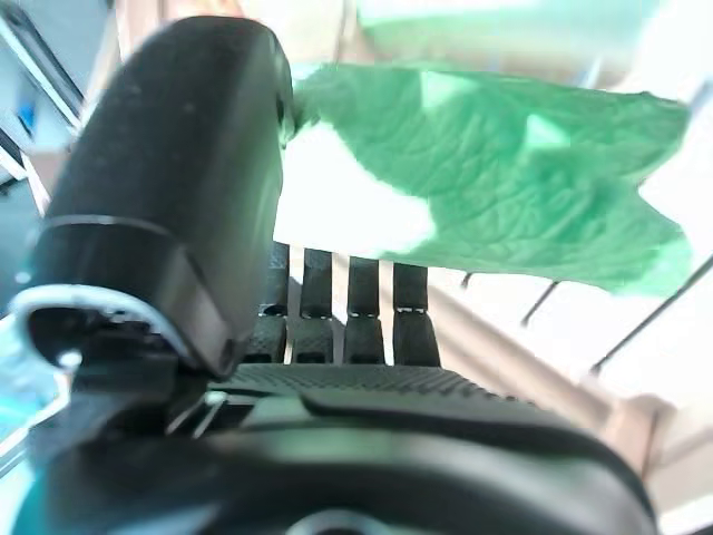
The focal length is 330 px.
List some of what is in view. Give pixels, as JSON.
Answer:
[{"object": "green leaf", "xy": [489, 211]}]

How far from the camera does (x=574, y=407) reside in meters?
0.279
